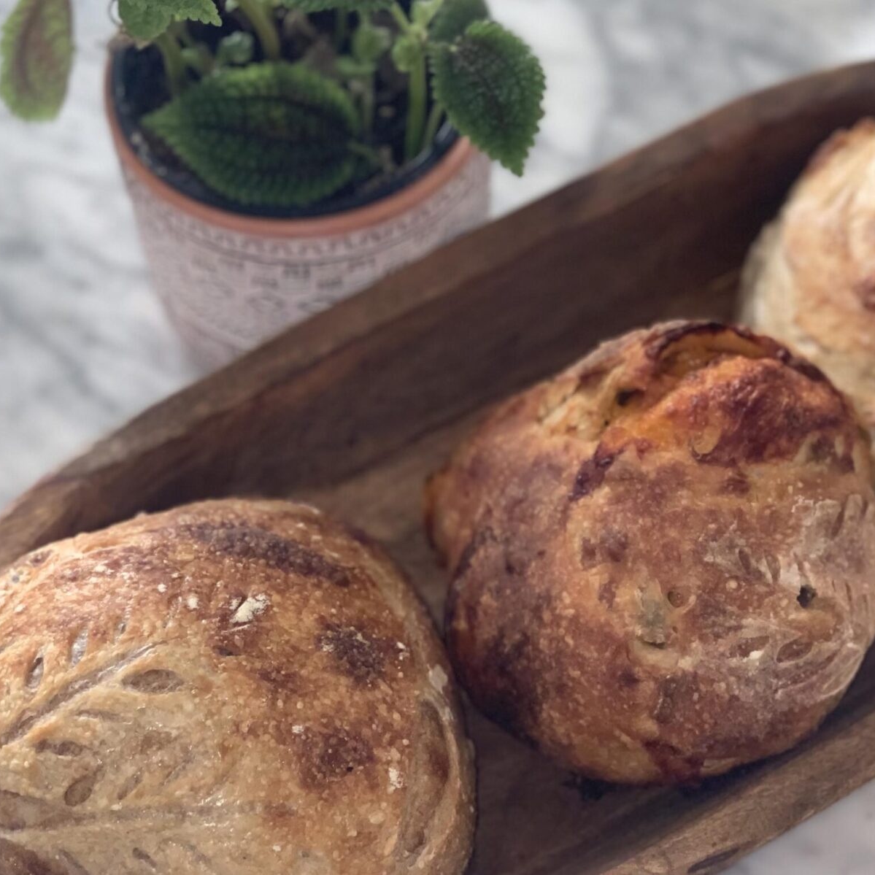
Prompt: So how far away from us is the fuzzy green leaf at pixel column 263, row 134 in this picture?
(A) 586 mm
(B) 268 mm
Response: (A)

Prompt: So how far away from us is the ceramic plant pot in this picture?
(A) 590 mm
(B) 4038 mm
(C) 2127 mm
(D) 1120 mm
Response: (A)

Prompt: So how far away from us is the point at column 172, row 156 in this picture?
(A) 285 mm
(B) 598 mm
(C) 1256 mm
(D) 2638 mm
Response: (B)

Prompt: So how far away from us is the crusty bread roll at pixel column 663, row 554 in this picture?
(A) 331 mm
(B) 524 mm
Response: (B)

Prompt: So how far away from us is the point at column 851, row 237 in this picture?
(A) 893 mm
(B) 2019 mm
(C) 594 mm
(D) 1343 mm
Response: (C)

